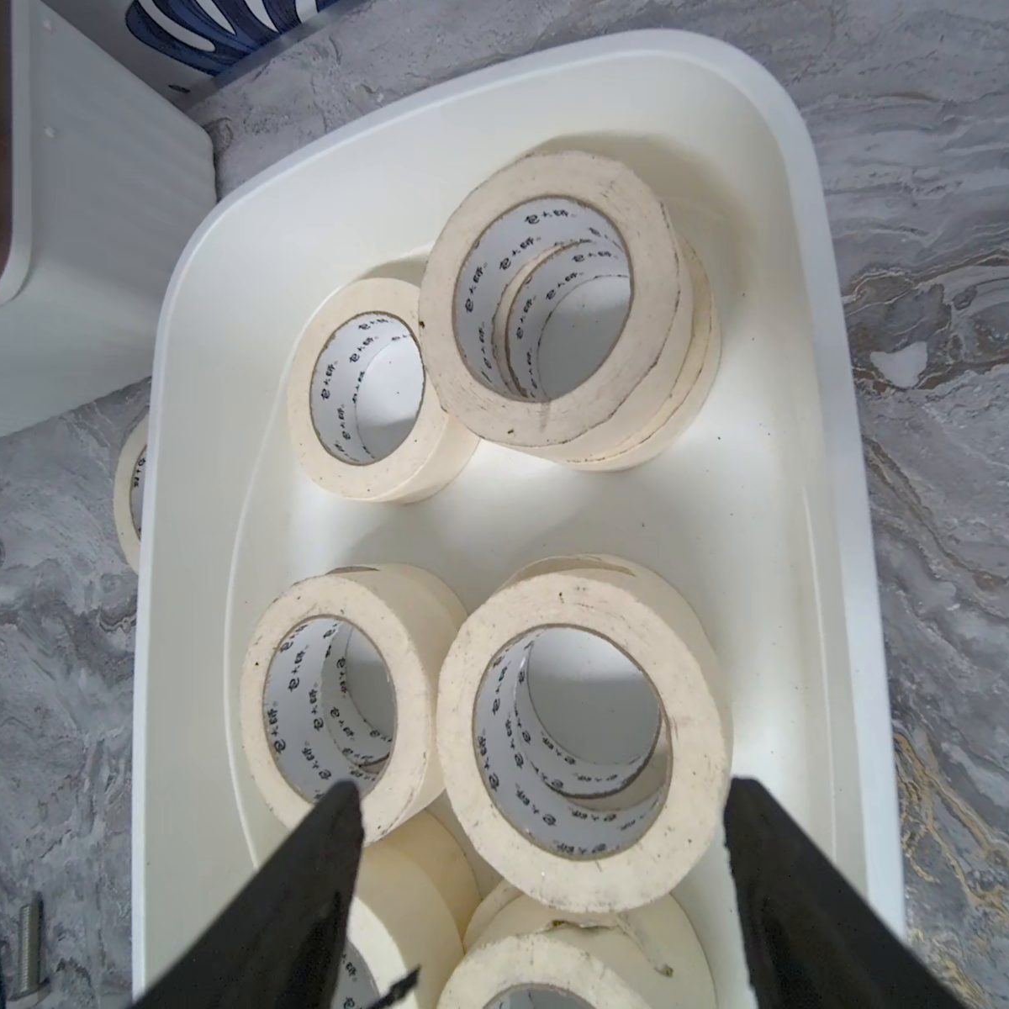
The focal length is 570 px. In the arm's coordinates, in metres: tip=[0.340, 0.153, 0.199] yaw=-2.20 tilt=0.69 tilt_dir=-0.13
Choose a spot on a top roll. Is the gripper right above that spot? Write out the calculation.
Top roll: at (572, 204)
Going straight down, the gripper lands at: (671, 690)
Offset right in the picture ≈ -0.037 m
Offset up in the picture ≈ 0.181 m
Picture right, in the arm's axes = (cos(yaw), sin(yaw)) = (cos(-2.20), sin(-2.20)) = (-0.589, -0.808)
Picture up, in the arm's axes = (-sin(yaw), cos(yaw)) = (0.808, -0.589)
Move = offset right × picture right + offset up × picture up = -0.037 × (-0.589, -0.808) + 0.181 × (0.808, -0.589) = (0.168, -0.077) m
Target = tip + move = (0.340, 0.153) + (0.168, -0.077) = (0.508, 0.076) m
Distance to move = √(0.168² + (-0.077)²) = 0.185 m
Lined up (within 0.02 m)? 0.185 ≥ 0.02, so no
